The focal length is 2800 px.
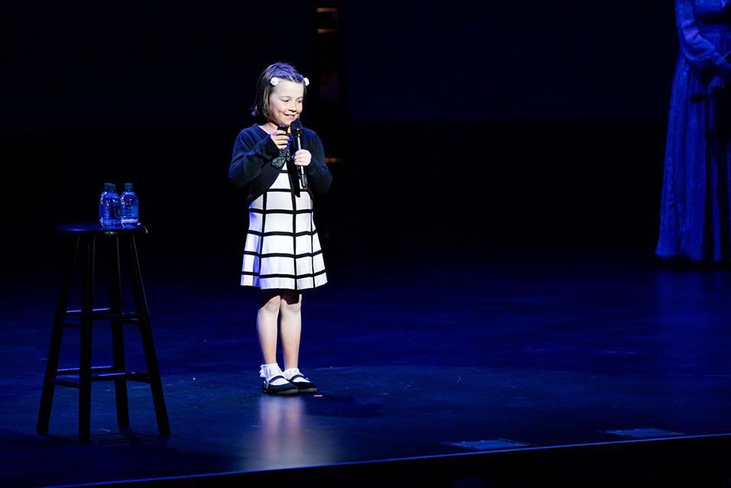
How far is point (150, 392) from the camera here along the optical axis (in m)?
8.77

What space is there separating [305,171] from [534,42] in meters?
12.6

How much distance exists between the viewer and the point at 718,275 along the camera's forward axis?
49.8ft

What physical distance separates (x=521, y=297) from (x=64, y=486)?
7516mm

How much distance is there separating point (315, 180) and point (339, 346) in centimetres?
214

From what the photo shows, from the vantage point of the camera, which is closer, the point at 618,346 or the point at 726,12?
the point at 618,346

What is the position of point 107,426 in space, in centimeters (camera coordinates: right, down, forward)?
(-72, 51, 777)

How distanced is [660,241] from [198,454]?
384 inches

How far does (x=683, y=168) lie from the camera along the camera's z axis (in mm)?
16203

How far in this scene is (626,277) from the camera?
15078 millimetres

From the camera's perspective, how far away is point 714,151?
15906 millimetres

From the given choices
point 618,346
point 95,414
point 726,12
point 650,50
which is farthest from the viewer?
point 650,50

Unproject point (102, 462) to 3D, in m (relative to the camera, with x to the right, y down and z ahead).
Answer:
(-0.64, 0.53, 6.85)

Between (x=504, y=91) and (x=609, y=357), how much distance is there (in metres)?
11.3

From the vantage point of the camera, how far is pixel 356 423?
7785 millimetres

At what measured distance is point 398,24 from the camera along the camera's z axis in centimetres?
2108

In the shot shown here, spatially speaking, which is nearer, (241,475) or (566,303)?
(241,475)

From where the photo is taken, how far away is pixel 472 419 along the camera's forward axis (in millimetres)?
7848

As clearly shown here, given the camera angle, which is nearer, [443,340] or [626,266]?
[443,340]

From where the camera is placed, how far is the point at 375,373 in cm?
955

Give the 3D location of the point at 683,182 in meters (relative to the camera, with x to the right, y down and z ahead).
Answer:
(1.84, -0.35, 16.25)

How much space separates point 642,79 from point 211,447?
14.4 metres

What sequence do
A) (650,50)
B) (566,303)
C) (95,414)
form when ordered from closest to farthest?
(95,414), (566,303), (650,50)
